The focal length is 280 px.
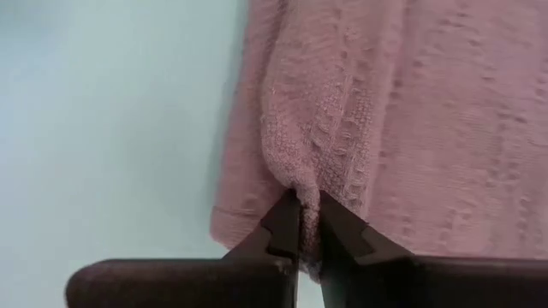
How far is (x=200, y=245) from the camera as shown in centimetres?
14.9

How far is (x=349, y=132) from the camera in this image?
0.125 meters

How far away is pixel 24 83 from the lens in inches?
5.42

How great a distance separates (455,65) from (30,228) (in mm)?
232

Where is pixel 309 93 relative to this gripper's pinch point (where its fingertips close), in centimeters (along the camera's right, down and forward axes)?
(0.3, -4.5, 1.0)

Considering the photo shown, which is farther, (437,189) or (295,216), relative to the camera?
(437,189)

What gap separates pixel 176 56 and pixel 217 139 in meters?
0.050

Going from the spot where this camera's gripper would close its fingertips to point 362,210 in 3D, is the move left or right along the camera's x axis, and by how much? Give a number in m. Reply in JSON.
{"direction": "right", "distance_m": 0.029}

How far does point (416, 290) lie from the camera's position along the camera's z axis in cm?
4.2

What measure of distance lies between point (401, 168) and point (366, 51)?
0.060 m

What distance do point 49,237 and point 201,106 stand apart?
0.333 feet

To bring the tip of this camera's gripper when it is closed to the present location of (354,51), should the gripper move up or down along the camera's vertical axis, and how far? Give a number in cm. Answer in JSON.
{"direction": "up", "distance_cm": 6.6}

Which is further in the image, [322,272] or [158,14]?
[158,14]

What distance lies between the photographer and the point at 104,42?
0.469 feet

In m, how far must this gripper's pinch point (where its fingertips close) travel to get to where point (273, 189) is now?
0.015

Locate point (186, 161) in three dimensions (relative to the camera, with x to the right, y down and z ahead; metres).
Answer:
(-0.049, 0.003, 0.149)

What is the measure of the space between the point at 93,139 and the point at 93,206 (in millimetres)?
35

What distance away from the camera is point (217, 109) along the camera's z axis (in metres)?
0.151

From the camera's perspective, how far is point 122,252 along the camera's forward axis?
14.4 centimetres

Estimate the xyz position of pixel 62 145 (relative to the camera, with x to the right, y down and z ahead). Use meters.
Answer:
(-0.109, -0.005, 0.140)

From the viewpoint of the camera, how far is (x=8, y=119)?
0.137 m

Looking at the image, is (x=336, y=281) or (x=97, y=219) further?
(x=97, y=219)

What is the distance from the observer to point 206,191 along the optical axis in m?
0.150

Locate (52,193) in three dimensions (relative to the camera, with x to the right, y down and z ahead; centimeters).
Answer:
(-11.4, 2.0, 13.9)

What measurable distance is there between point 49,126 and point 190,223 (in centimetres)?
8.7
